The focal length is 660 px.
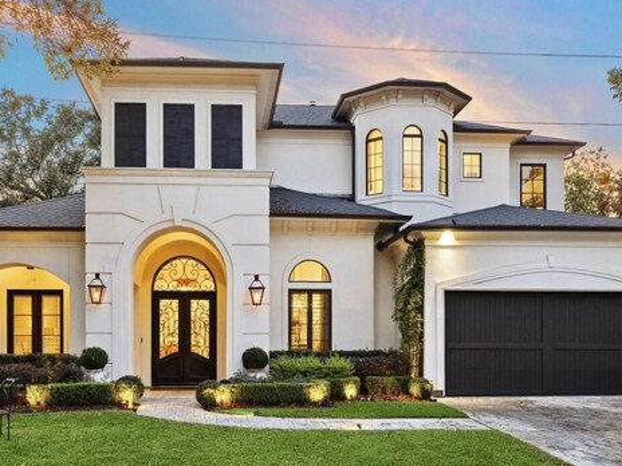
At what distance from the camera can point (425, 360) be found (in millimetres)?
14917

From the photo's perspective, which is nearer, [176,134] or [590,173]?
[176,134]

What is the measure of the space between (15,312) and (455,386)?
11210 mm

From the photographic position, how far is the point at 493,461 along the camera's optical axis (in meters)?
8.54

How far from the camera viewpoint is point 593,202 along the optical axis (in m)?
32.1

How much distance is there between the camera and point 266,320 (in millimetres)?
15026

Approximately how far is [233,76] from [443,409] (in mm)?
8586

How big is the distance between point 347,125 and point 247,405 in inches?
367

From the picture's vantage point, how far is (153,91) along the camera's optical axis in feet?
49.9

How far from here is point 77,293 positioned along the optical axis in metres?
15.5

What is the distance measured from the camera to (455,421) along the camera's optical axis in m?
11.7

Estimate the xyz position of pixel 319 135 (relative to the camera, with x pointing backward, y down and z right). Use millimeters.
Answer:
(-19027, -2819, 245)

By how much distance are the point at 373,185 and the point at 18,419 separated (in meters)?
11.1

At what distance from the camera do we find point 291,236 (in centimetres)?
1653

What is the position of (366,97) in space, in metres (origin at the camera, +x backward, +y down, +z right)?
(-18.23, -3.77, 1.53)

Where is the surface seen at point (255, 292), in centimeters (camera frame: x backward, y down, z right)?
(-1484, 134, -126)

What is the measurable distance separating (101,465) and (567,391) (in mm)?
11113

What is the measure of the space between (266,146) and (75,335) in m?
7.40

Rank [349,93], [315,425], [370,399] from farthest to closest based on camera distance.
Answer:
[349,93] > [370,399] > [315,425]

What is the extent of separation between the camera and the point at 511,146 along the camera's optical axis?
67.7 feet

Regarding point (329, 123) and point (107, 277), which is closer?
point (107, 277)

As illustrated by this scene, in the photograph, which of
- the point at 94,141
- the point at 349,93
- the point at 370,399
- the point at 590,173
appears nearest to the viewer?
the point at 370,399

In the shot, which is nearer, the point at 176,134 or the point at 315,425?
the point at 315,425
